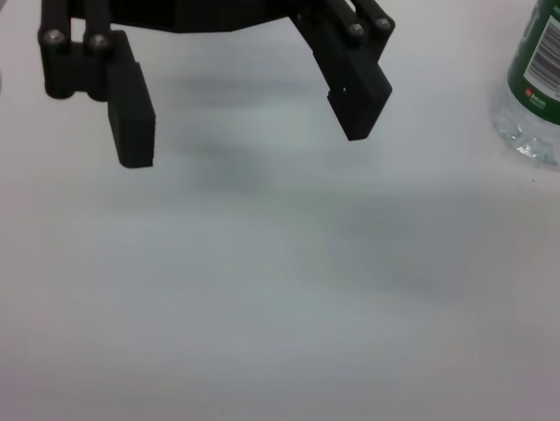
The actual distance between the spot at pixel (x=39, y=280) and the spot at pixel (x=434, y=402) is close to 164 mm.
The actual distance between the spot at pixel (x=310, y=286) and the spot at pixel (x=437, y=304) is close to 53 mm.
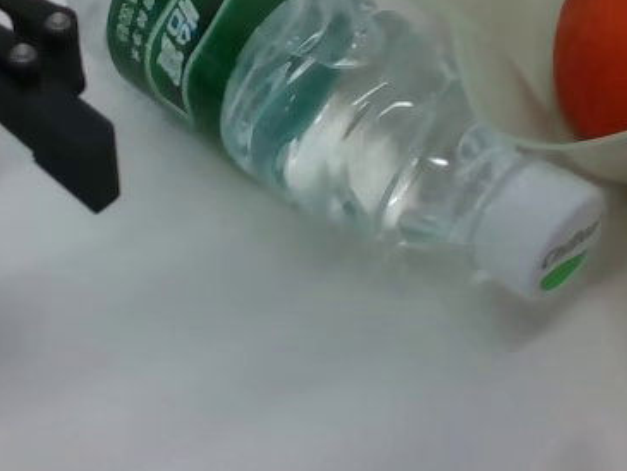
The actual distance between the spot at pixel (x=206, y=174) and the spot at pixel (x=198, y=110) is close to 35 mm.
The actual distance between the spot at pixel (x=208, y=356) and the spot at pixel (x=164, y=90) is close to 80 mm.
